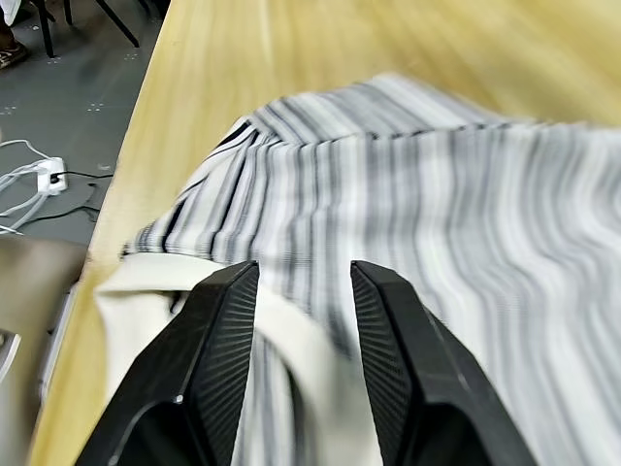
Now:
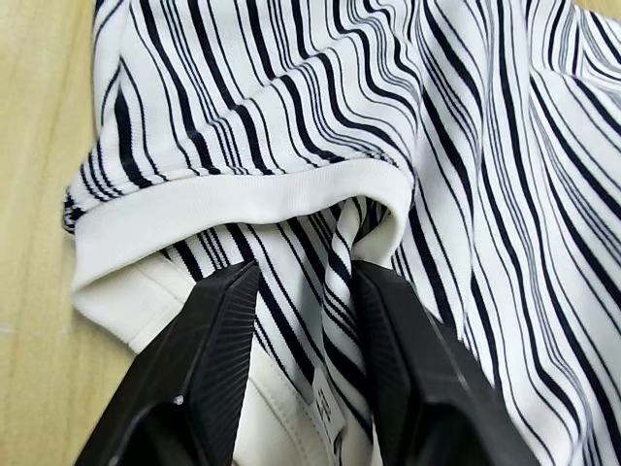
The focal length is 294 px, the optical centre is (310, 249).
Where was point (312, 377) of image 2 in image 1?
out of view
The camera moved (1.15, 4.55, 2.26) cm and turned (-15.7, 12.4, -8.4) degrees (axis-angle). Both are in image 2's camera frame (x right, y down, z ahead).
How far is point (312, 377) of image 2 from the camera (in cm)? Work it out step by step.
Match in image 1: out of view, so can't triangulate
Depth ≈ 9.9 cm
